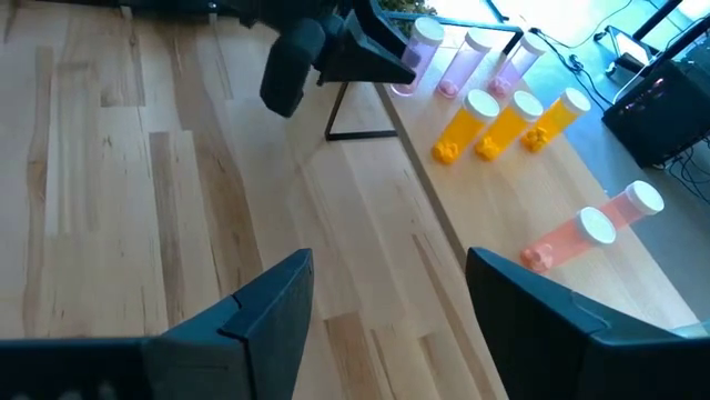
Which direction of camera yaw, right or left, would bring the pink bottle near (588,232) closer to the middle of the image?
right

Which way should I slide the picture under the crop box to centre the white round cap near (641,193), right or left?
left

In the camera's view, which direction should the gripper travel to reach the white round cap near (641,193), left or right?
right

